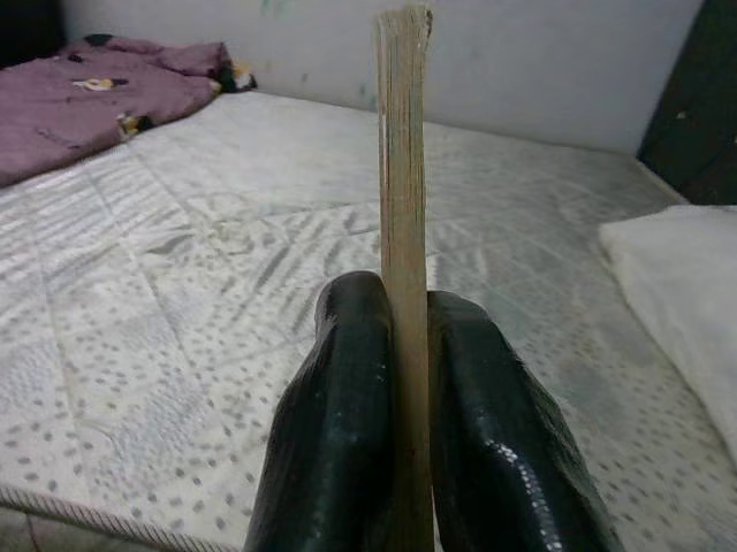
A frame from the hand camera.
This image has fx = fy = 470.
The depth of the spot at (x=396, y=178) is 4 inches.
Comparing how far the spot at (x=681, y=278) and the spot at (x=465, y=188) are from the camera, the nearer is the spot at (x=681, y=278).
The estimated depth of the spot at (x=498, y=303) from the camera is 24 inches.
